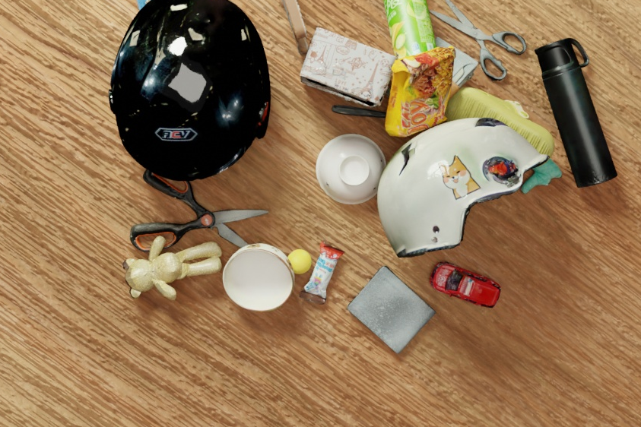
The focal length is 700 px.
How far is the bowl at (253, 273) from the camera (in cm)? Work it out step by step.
Edge pixels: (222, 277), (294, 277)
Actual size ≈ 11.5 cm
Size in the image = 294 − 222 = 72 px
Distance = focal length × actual size ÷ size in the image = 700 × 11.5 ÷ 72 = 111.8 cm
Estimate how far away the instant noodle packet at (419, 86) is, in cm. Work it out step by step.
Edge pixels: (424, 52), (413, 134)
Actual size ≈ 12.3 cm
Size in the image = √((424 − 413)² + (134 − 52)²) = 83 px
Distance = focal length × actual size ÷ size in the image = 700 × 12.3 ÷ 83 = 103.7 cm
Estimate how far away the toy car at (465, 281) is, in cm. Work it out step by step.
Edge pixels: (432, 272), (498, 297)
Actual size ≈ 11.9 cm
Size in the image = √((498 − 432)² + (297 − 272)²) = 71 px
Distance = focal length × actual size ÷ size in the image = 700 × 11.9 ÷ 71 = 117.3 cm
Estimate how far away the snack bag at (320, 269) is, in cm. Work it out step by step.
Edge pixels: (332, 246), (310, 301)
Actual size ≈ 9.8 cm
Size in the image = √((332 − 310)² + (301 − 246)²) = 59 px
Distance = focal length × actual size ÷ size in the image = 700 × 9.8 ÷ 59 = 116.3 cm
